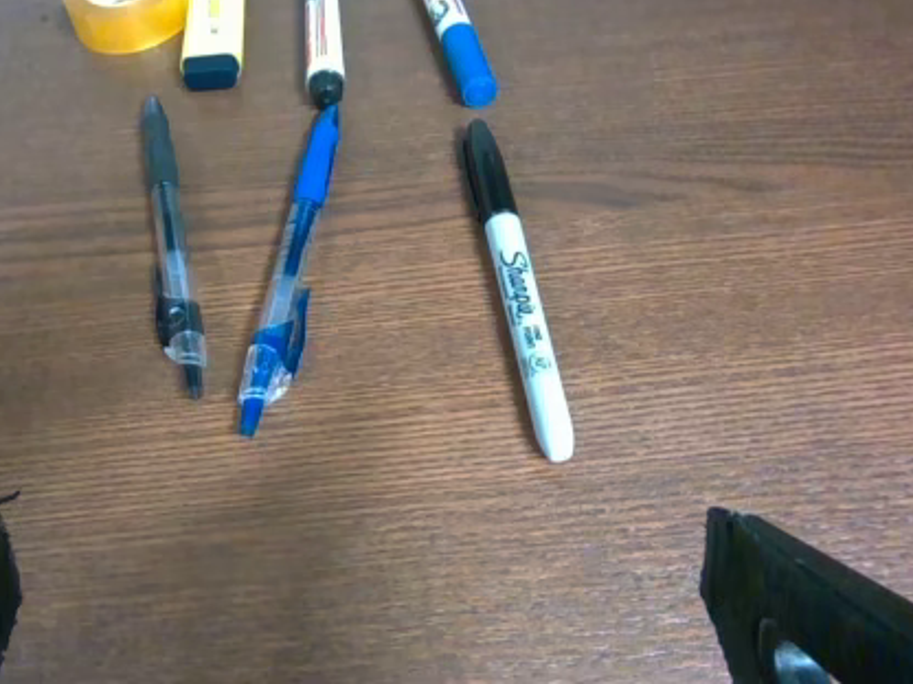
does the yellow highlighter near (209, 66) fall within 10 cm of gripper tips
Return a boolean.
False
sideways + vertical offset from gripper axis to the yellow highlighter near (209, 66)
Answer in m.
0.068 m to the left / 0.031 m up.
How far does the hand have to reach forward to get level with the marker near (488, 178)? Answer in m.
0.178 m.
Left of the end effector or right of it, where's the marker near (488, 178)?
Right.
